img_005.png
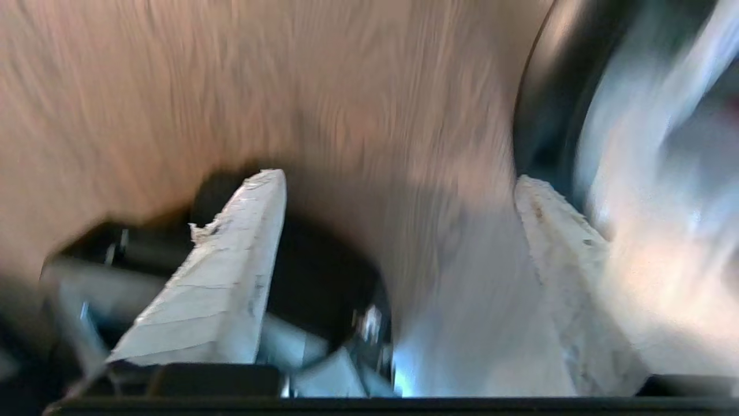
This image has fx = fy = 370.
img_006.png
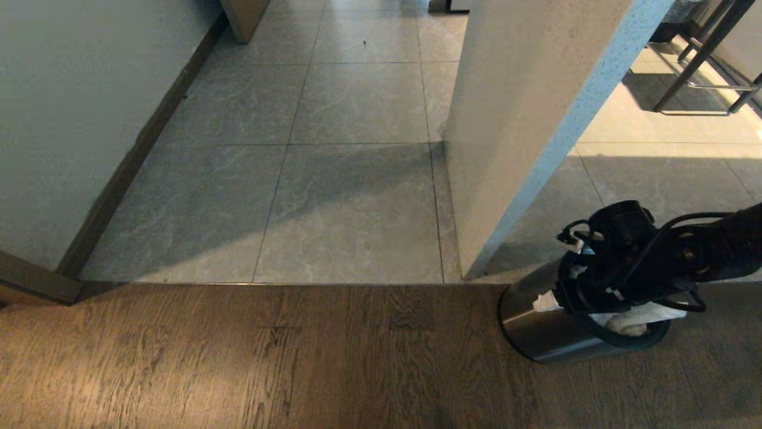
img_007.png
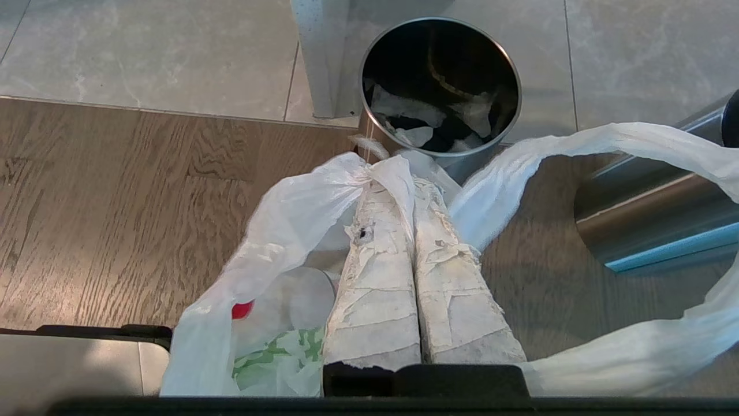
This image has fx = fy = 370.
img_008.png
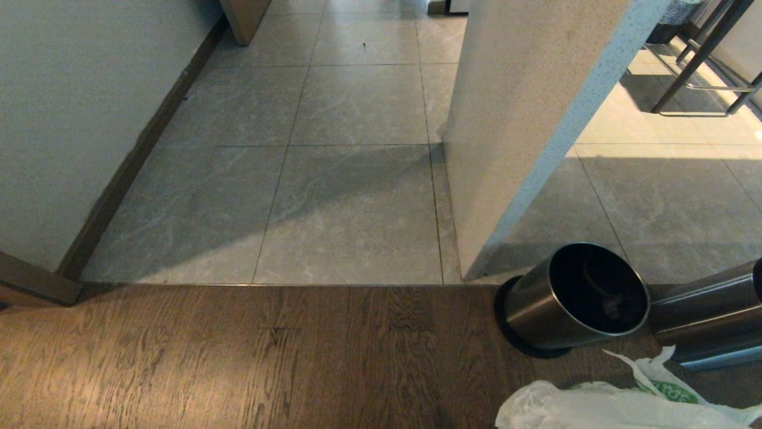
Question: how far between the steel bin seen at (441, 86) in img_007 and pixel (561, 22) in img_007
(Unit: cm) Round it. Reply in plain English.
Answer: They're about 55 cm apart.

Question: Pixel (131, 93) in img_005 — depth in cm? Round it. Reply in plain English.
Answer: Approximately 56 cm.

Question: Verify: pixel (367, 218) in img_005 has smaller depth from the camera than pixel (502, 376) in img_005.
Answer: yep

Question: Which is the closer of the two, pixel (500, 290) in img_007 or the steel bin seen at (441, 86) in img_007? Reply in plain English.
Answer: It's the steel bin seen at (441, 86) in img_007.

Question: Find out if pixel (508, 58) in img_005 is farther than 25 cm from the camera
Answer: yep

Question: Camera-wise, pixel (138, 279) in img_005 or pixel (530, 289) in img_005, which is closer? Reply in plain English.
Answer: It's pixel (138, 279) in img_005.

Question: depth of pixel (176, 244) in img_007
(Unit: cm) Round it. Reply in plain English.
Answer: 70 cm, roughly.

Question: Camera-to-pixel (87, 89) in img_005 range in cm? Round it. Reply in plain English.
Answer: I'd estimate 58 cm.

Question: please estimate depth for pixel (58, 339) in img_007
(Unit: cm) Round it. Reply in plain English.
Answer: Roughly 40 cm.

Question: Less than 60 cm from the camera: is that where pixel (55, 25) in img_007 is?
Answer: nope

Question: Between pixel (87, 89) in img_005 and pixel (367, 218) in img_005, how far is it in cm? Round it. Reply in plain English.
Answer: Somewhere around 48 cm.

